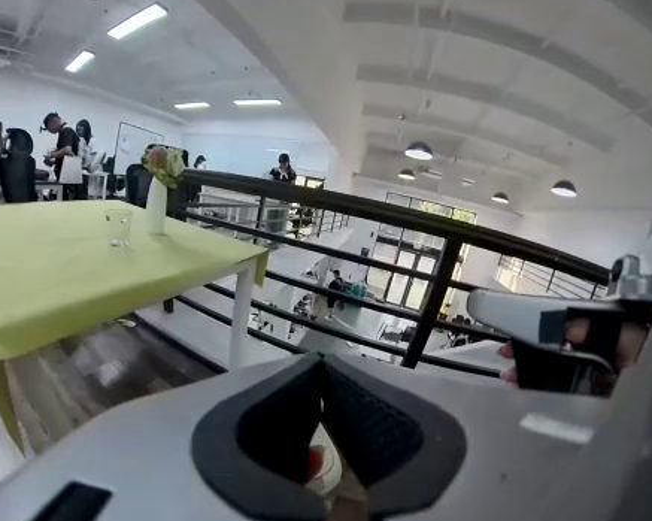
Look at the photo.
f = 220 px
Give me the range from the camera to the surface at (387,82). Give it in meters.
Approximately 3.543 m.
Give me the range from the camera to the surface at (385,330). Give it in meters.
Approximately 5.619 m.
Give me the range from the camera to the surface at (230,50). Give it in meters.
Approximately 2.996 m.
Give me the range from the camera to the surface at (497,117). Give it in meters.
Approximately 3.445 m.
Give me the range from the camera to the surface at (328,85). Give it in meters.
Approximately 2.757 m.
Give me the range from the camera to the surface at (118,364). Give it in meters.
Approximately 0.852 m.
